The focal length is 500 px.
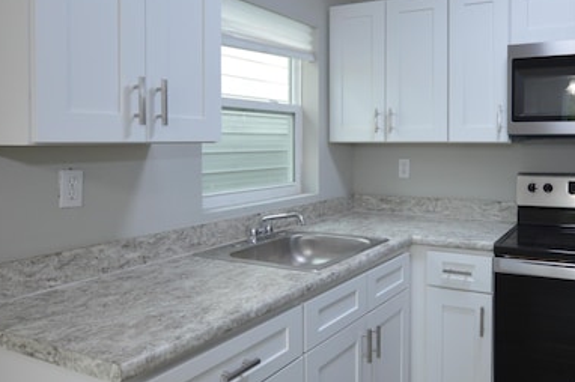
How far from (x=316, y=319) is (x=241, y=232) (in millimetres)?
773

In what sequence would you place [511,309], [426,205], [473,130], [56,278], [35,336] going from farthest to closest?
1. [426,205]
2. [473,130]
3. [511,309]
4. [56,278]
5. [35,336]

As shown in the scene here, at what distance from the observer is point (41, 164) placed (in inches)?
63.5

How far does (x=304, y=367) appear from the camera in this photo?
1596 millimetres

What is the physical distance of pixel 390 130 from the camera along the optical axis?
2668 mm

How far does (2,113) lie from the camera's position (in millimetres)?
1310

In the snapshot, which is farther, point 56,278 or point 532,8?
point 532,8

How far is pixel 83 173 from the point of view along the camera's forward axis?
1.72 metres

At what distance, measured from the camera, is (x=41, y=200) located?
162 cm

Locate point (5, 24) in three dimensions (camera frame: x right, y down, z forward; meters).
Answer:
(-0.66, -0.40, 1.28)

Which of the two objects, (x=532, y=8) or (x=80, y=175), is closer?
(x=80, y=175)

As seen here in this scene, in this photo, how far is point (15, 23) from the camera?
1.26 meters

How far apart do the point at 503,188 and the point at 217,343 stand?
6.40 feet

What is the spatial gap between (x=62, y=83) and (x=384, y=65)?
179 cm

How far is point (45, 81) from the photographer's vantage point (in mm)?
1252

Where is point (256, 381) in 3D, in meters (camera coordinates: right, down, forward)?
(-0.07, 0.51, 1.40)

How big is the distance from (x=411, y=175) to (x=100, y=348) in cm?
219

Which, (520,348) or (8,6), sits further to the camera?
(520,348)

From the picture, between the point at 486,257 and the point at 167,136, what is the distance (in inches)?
55.0

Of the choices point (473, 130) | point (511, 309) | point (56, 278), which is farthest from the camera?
point (473, 130)

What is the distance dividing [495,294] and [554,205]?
66cm

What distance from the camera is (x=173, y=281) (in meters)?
1.65

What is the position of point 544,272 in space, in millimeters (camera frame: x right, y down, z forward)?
(1026, 330, 1884)
